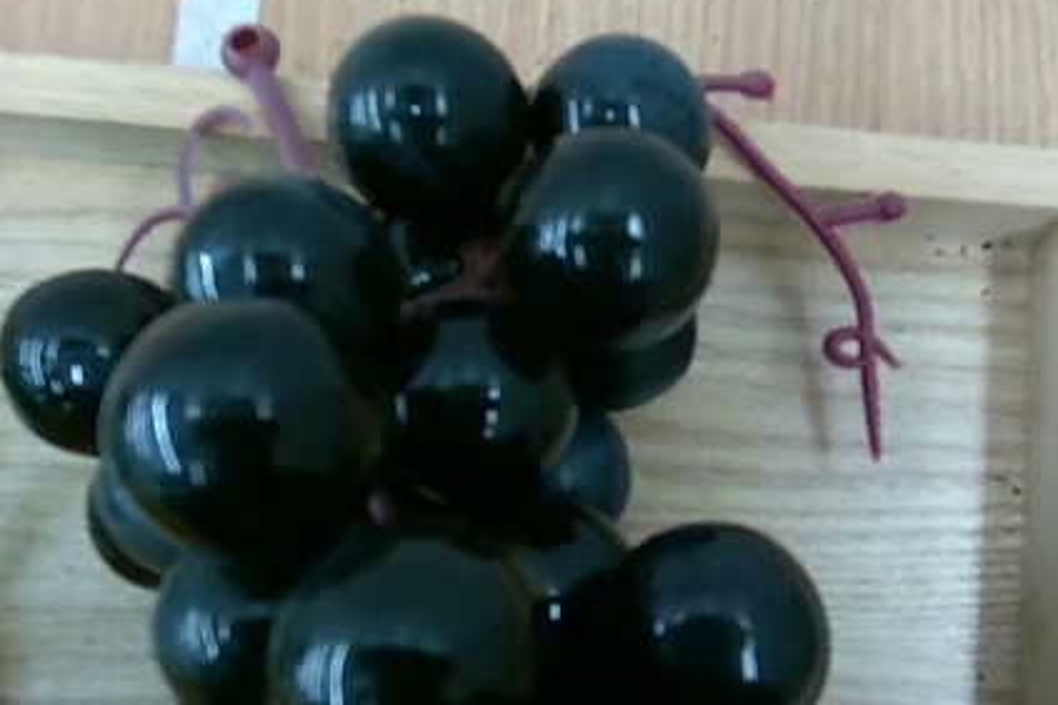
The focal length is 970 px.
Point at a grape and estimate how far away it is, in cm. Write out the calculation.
Pixel: (71, 326)
Edges: (30, 426), (106, 271)
Size in the image = √((106 - 30)² + (426 - 271)²) = 173 px
True size ≈ 1.6 cm
Distance from the camera = focal length × true size / size in the image = 970 × 1.6 / 173 = 9.0 cm
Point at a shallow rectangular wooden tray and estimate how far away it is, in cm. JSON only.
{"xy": [976, 561], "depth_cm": 13.2}
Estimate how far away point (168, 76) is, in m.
0.120
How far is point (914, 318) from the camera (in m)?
0.135
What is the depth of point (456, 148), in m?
0.093
